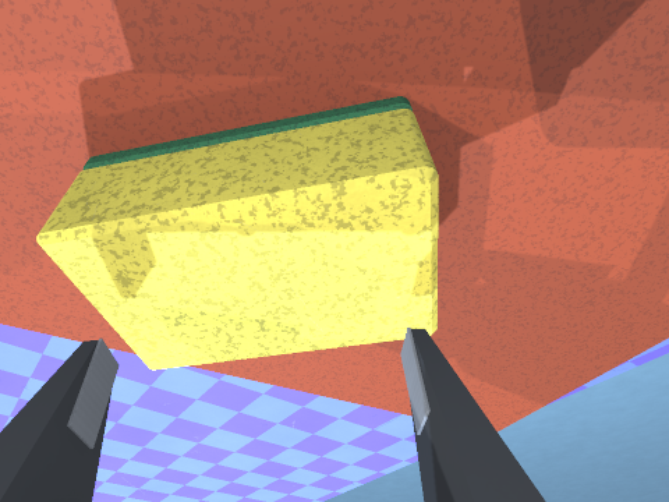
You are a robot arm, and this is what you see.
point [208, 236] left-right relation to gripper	Left
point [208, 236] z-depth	9.7 cm
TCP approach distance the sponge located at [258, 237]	1.4 cm
